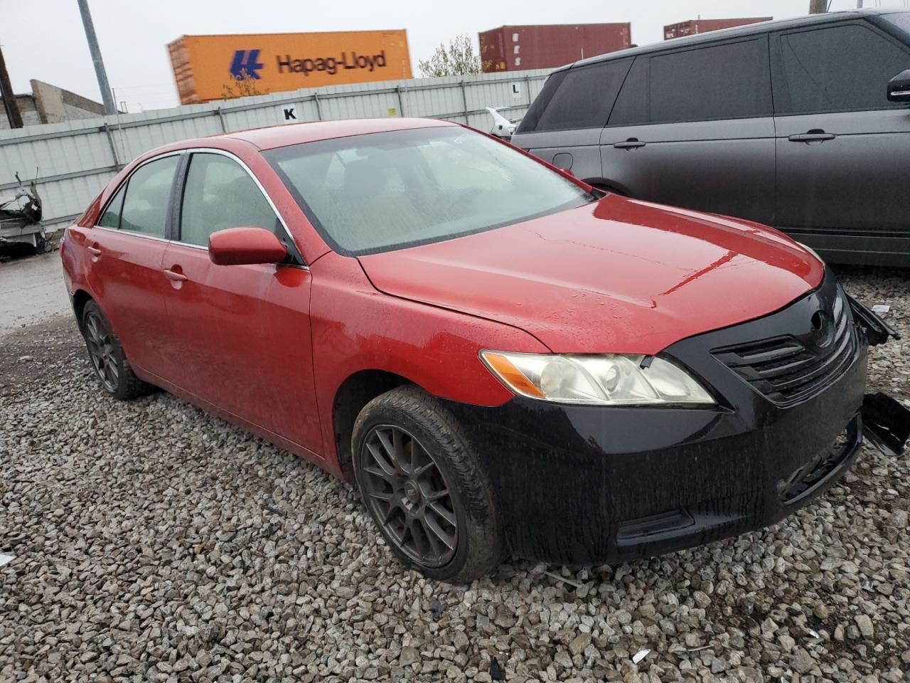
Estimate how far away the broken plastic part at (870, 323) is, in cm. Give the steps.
Edge pixels: (846, 294), (897, 340)
Real size ≈ 25.9 cm
Size in pixels = √((897 - 846)² + (340 - 294)²) = 69 px
Focal length ≈ 750 px
Depth = focal length × real size / size in pixels = 750 × 25.9 / 69 = 281.5 cm
